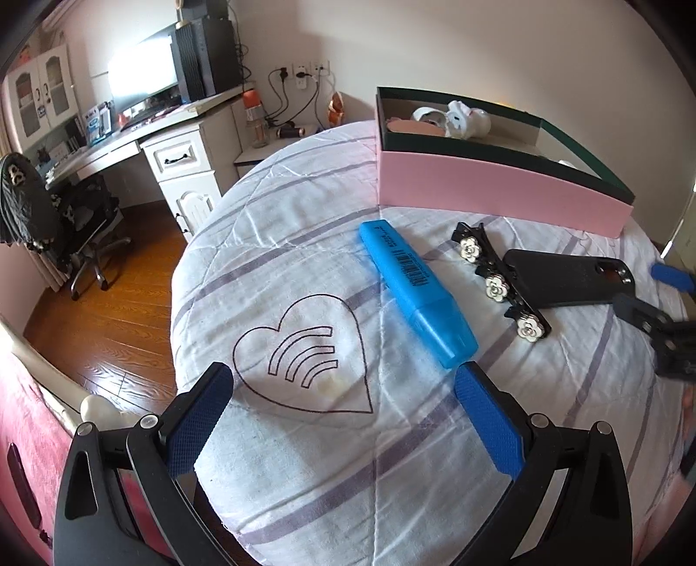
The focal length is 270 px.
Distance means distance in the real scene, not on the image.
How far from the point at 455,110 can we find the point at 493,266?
0.253 m

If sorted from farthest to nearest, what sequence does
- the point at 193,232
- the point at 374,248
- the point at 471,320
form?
the point at 193,232 → the point at 374,248 → the point at 471,320

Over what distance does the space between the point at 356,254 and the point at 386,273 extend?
0.093 ft

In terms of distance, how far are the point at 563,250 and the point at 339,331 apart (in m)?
0.191

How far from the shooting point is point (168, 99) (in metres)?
0.906

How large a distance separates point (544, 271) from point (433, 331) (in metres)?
0.096

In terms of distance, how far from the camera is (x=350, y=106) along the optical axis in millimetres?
1075

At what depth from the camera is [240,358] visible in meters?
0.119

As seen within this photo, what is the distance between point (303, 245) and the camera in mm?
166

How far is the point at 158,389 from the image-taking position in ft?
2.624

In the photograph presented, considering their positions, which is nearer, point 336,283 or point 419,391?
point 419,391

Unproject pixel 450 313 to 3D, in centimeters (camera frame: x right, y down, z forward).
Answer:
(5.0, 1.2, 11.5)

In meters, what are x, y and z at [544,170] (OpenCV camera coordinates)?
(0.159, -0.091, 0.151)

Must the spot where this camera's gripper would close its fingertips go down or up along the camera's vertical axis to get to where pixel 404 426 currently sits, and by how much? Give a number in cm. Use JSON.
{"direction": "down", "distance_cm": 2.1}

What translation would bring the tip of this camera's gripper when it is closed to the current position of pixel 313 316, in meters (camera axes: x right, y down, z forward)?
(-0.014, -0.020, 0.002)

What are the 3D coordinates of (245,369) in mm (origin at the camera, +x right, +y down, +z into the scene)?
(-45, 39, 116)

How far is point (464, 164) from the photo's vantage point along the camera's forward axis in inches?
6.41

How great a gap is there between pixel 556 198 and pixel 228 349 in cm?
26.4

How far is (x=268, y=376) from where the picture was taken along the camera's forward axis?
113mm

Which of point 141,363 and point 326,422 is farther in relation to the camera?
point 141,363

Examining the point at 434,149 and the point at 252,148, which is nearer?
the point at 434,149

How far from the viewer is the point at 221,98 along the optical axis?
29.83 inches

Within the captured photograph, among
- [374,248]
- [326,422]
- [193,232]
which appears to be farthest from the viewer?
[193,232]

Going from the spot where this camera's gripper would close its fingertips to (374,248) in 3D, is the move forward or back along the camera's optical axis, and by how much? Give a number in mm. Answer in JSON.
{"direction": "forward", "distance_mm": 19}

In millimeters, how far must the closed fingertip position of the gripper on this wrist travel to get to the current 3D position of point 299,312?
31

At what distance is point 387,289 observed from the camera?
0.141m

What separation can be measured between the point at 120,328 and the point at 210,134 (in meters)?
0.985
